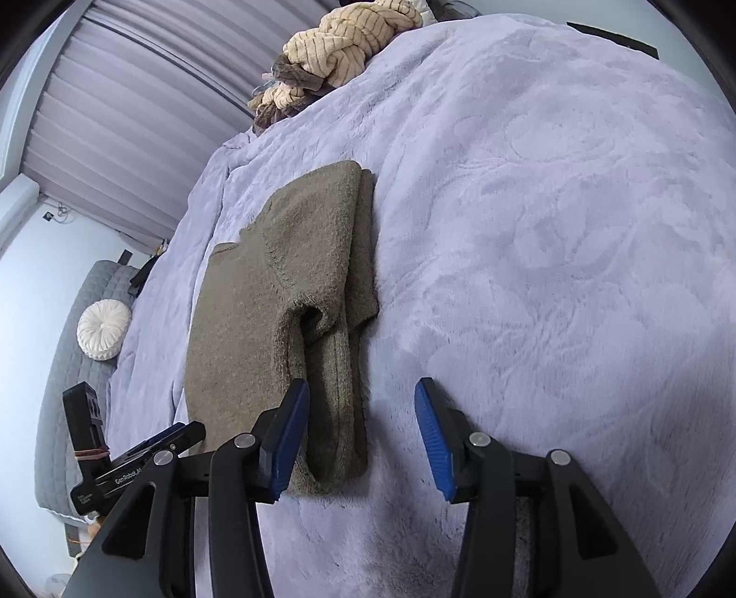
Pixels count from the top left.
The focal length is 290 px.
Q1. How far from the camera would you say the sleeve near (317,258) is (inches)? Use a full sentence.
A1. In camera coordinates, the sleeve near (317,258) has a depth of 6.9 inches.

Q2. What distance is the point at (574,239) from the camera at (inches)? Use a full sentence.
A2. Relative to the camera, the point at (574,239) sits at a depth of 3.7 inches.

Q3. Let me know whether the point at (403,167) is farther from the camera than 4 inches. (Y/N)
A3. Y.

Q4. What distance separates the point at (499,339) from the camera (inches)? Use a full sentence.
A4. The camera is separated from the point at (499,339) by 4.1 inches.

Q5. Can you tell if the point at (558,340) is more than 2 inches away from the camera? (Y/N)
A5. Y.

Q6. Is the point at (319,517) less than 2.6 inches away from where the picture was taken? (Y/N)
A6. N.

